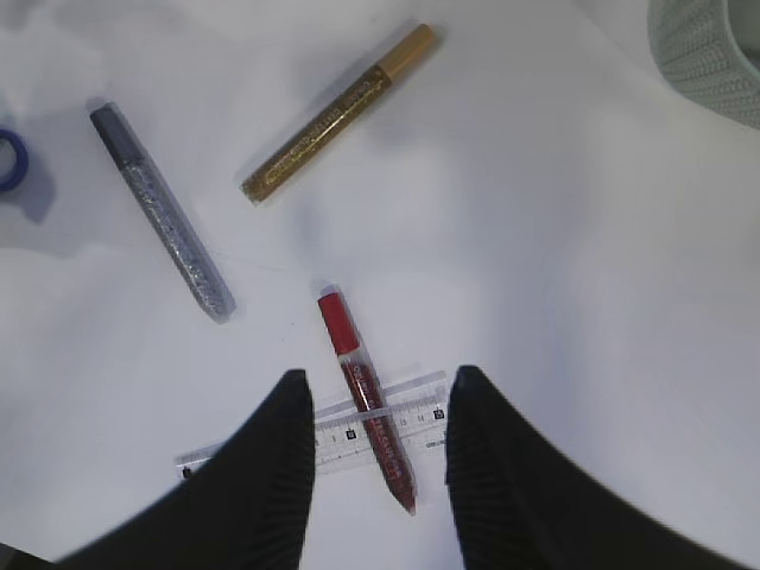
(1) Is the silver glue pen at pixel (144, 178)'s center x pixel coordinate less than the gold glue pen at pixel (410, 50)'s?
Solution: Yes.
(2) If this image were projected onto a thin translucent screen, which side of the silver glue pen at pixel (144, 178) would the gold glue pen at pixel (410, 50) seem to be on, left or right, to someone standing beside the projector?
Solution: Right.
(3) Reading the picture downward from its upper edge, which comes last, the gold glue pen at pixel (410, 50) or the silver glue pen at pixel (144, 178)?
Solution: The silver glue pen.
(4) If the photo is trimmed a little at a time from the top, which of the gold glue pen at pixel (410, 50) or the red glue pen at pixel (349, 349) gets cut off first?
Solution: The gold glue pen.
